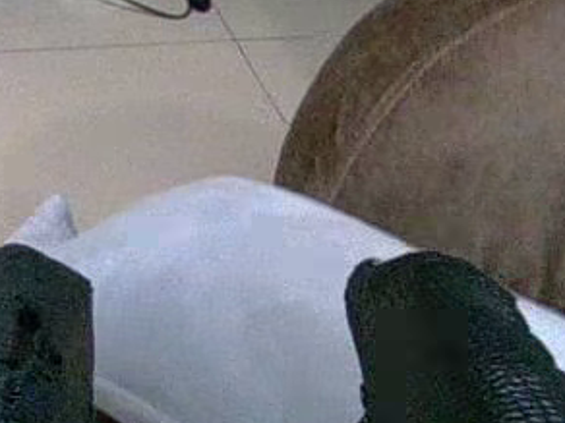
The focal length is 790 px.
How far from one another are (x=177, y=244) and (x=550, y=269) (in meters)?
0.315

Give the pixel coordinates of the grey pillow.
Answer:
(314, 371)

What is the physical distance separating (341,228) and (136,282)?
135mm

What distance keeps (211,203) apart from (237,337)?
0.114 metres

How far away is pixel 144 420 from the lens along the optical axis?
44.4 centimetres

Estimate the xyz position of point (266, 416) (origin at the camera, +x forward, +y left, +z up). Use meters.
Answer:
(0.410, 0.009, -0.106)

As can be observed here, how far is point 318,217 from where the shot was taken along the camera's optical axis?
1.683 ft

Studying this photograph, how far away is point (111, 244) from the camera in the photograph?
0.485m

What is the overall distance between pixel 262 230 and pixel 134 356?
0.362 ft

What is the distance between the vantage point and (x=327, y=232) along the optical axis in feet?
1.624

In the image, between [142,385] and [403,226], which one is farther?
[403,226]

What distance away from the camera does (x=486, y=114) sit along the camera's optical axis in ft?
1.881

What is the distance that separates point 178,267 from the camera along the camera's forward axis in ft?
1.512

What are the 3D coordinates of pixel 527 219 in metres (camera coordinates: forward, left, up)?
(0.618, -0.178, -0.006)

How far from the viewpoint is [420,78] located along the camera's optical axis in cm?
56.5

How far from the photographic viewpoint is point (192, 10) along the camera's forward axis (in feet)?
5.232
